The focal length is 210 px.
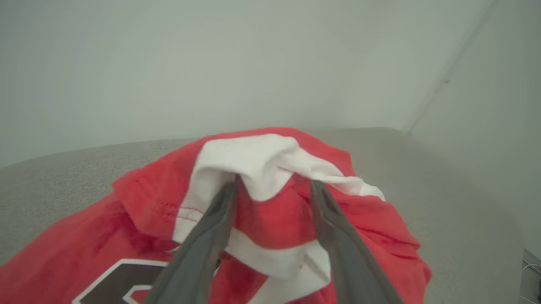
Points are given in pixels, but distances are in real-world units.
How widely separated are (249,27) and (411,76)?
54.4 cm

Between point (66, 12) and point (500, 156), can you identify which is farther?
point (500, 156)

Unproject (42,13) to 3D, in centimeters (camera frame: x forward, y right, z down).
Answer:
(26.5, -31.5, -21.5)

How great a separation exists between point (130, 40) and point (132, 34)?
0.033 feet

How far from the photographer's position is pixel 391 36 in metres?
0.532

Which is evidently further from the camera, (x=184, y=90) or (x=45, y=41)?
(x=184, y=90)

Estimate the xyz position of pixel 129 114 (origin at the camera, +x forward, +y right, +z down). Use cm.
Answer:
(41.9, -28.4, -10.9)

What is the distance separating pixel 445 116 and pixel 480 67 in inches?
6.45

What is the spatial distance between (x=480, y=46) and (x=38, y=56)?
1.018 m

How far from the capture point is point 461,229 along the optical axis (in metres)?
0.257

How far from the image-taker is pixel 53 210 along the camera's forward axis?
0.177 m

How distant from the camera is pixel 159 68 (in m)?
0.390

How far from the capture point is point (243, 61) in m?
0.457

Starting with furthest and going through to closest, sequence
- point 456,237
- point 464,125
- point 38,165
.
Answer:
1. point 464,125
2. point 456,237
3. point 38,165

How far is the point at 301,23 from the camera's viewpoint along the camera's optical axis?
1.485 feet

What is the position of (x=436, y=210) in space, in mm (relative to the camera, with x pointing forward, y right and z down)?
(279, 231, 58)

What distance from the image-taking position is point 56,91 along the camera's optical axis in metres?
0.333

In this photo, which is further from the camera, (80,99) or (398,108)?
(398,108)

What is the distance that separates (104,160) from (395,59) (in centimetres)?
72.2

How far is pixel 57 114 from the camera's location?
35.5cm

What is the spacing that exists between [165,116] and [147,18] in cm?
18.6

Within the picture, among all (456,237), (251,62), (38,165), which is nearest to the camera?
(38,165)

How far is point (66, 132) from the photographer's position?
1.255 feet
